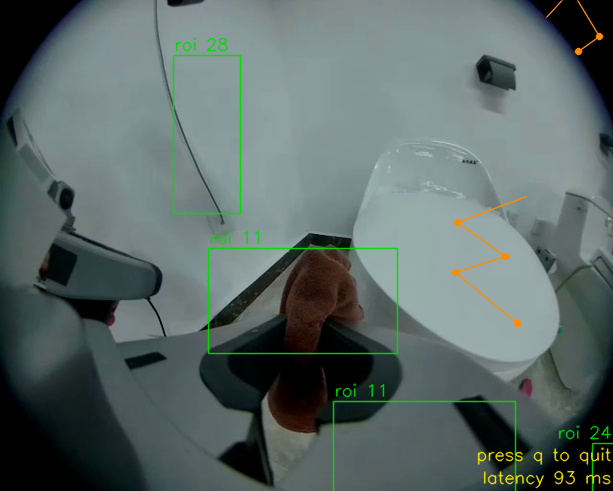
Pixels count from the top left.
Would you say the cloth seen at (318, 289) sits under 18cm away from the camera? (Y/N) Y.
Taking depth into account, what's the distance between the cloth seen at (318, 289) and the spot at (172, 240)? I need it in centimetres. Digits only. 50.1
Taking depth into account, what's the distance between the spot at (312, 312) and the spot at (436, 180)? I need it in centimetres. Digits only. 50.3
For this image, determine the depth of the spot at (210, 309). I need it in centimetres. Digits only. 47.7
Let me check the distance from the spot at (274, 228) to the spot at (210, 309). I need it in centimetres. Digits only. 48.5
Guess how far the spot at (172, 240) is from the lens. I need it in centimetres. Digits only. 35.5
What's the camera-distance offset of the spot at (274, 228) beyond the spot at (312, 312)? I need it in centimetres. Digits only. 67.2
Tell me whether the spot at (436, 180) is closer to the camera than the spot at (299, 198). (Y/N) Y.
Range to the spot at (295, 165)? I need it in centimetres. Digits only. 83.6
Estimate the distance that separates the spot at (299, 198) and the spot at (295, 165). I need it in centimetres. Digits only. 21.4
